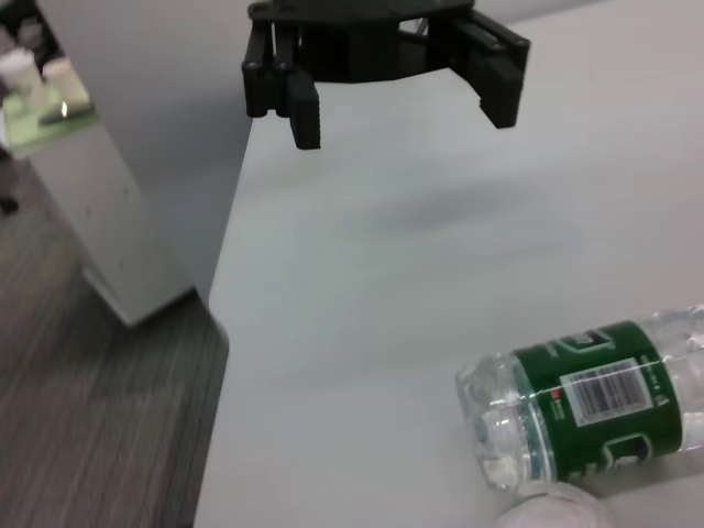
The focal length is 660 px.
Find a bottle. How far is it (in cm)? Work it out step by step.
Position in the image: (605, 398)
Edge pixels: (577, 335), (611, 468)
Size in the image = sqrt((611 - 577)^2 + (468 - 335)^2) = 137 px
True size: about 5.6 cm
Distance from the camera = focal length * true size / size in the image = 660 * 5.6 / 137 = 27.0 cm
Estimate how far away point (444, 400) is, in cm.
35.9
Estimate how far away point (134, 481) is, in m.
1.43
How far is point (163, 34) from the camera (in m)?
0.77
